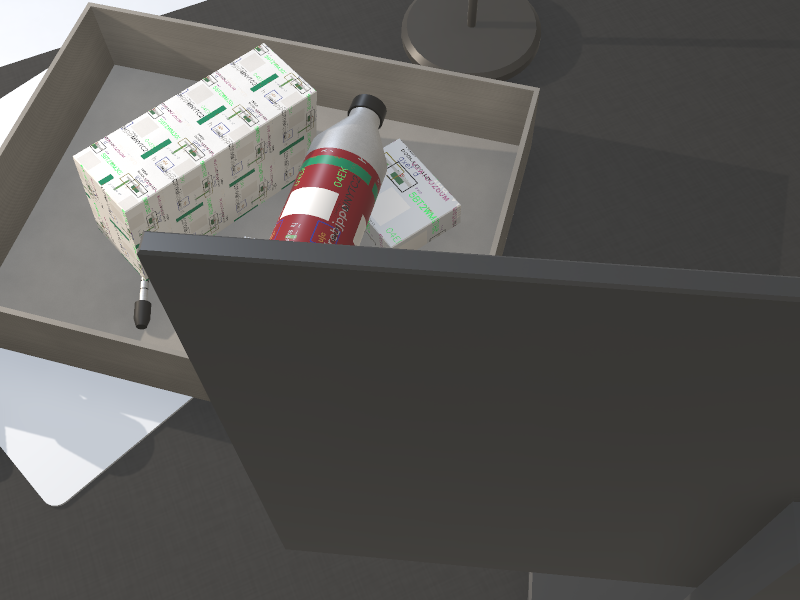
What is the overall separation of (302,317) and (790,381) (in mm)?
153

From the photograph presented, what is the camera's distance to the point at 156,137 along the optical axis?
0.699m

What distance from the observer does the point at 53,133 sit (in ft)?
2.654

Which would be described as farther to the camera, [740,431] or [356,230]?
[356,230]

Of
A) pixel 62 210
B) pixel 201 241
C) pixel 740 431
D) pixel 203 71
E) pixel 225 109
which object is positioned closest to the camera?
pixel 201 241

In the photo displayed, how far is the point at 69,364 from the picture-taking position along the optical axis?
73.2cm

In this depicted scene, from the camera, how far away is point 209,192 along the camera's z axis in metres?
0.726

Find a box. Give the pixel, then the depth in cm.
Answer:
(202,154), 69.5 cm

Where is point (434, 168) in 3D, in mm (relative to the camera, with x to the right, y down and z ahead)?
(30, -114, 815)

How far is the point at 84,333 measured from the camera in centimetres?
66.4

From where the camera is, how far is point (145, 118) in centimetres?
70.7

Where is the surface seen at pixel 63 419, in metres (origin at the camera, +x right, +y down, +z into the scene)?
(-0.254, 0.090, 0.712)

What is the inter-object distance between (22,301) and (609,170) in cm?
50.1

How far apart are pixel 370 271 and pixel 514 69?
63.9cm

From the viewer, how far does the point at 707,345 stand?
280 millimetres

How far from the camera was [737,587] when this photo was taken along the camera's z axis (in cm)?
45.0

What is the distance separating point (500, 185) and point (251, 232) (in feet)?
0.703

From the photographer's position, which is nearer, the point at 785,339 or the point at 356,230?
the point at 785,339
